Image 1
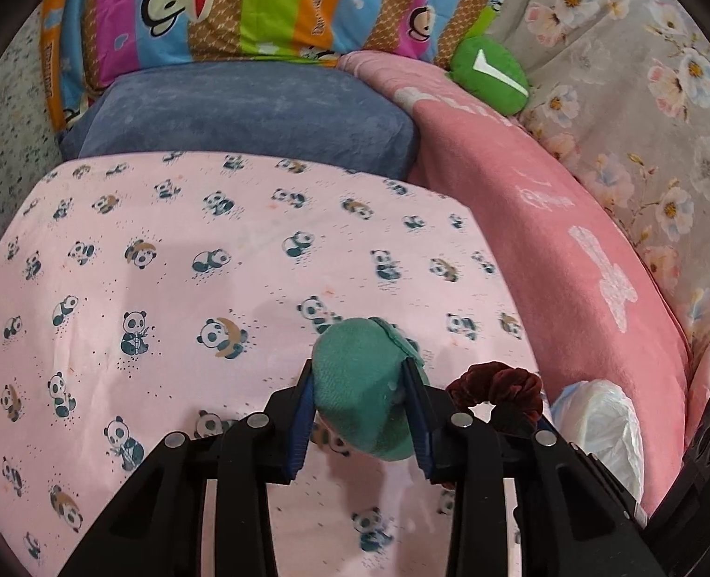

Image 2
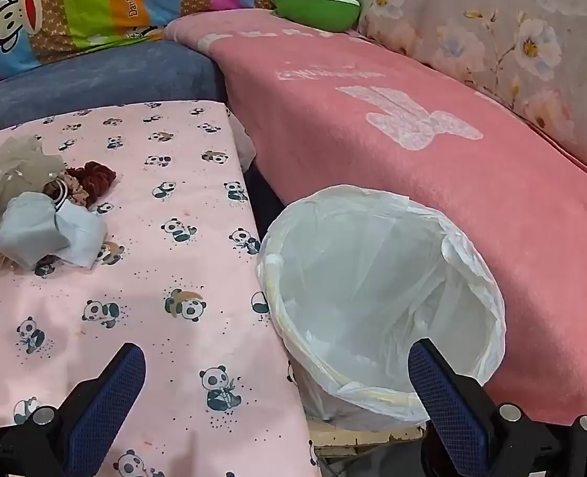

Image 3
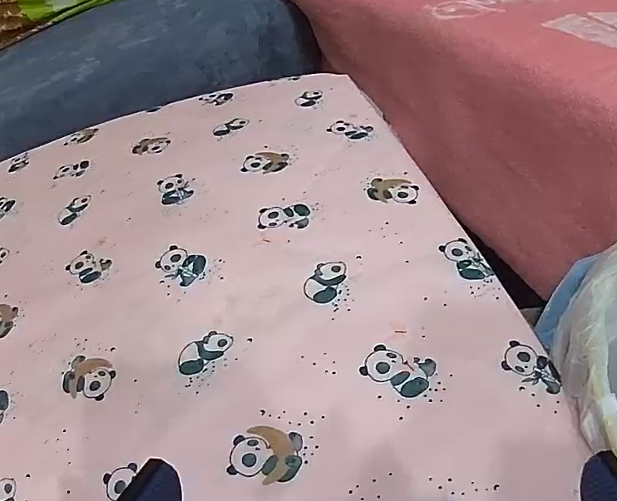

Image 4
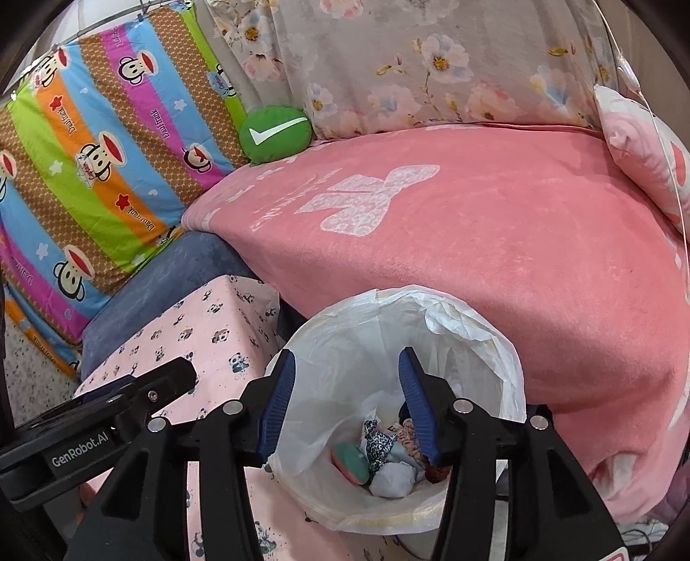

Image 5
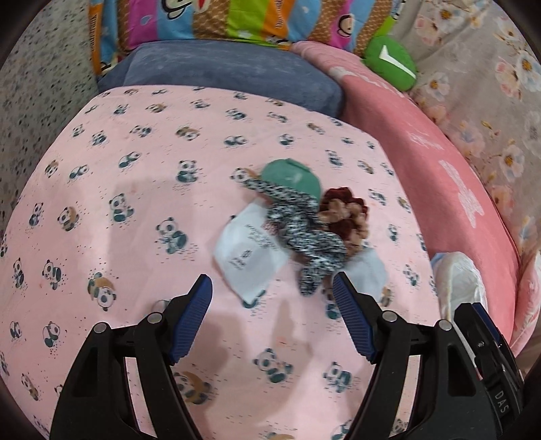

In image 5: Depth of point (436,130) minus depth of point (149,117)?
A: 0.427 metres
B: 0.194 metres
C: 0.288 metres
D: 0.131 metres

A

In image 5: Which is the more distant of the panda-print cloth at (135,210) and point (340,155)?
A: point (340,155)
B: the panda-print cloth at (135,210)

A

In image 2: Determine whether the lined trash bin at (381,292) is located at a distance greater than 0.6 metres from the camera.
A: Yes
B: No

B

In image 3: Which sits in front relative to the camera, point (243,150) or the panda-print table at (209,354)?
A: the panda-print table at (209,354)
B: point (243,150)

A

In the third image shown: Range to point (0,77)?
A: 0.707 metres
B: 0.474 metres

A

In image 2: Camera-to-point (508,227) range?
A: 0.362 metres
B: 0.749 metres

A

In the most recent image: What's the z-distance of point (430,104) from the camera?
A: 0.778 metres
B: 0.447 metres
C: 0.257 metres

A

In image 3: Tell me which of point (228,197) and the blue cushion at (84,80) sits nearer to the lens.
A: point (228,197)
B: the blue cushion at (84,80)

A

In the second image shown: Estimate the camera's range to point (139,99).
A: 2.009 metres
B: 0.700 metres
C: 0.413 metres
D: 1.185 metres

B

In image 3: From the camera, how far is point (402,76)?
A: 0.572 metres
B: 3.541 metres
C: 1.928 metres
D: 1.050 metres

A

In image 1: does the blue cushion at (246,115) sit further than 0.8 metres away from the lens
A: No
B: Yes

A

